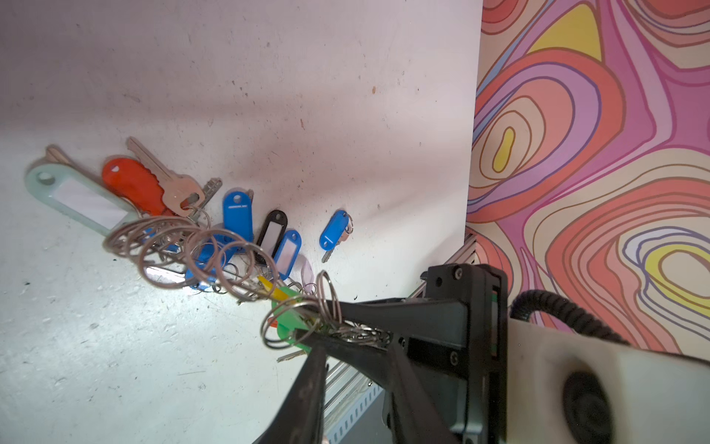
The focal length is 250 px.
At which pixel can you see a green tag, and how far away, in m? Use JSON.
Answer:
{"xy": [290, 321], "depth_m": 0.129}

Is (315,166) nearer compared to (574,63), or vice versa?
(315,166)

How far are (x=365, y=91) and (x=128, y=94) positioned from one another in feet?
0.696

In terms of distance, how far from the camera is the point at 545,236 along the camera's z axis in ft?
1.809

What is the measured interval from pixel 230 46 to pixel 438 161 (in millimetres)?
352

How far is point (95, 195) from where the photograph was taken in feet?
0.485

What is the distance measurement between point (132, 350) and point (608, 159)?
696mm

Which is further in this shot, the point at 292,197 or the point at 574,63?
the point at 574,63

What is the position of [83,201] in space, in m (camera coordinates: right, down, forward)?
(-0.160, -0.009, 0.145)

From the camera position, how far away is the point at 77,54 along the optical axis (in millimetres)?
133

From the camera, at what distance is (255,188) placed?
216mm

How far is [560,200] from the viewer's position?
0.515 metres

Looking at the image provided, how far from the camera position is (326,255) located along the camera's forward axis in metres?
0.288

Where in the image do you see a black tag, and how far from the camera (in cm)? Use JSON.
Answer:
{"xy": [273, 230], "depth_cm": 23.1}

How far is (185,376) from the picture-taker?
20.3cm

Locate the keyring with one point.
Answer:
[238,282]

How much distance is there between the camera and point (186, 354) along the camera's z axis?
201mm

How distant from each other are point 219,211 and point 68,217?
0.079 meters

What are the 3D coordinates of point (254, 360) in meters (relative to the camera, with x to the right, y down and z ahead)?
(-0.102, 0.132, 0.247)

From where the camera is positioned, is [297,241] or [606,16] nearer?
[297,241]

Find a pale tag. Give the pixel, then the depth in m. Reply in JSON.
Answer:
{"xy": [76, 198], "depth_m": 0.143}

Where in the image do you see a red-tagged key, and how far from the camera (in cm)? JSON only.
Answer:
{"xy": [132, 184], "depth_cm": 15.5}
